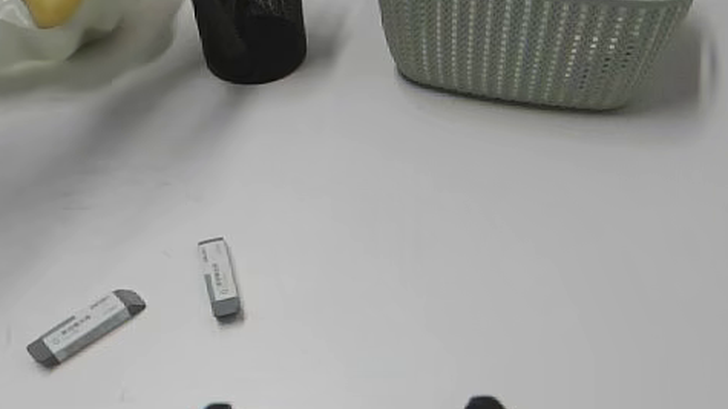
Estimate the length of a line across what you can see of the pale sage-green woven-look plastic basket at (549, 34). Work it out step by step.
Actual size ≈ 16.8 cm
Edge pixels: (386, 37), (667, 37)
Size in pixels = 667 − 386 = 281 px
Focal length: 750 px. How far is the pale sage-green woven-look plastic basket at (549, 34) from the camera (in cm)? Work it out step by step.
Distance from the camera = focal length × actual size ÷ size in pixels = 750 × 16.8 ÷ 281 = 44.8 cm
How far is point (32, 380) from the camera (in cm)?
37.8
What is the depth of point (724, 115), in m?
0.478
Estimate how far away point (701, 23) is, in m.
0.538
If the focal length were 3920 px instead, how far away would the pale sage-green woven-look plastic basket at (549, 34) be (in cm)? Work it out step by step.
Distance from the camera = focal length × actual size ÷ size in pixels = 3920 × 16.8 ÷ 281 = 234.4 cm
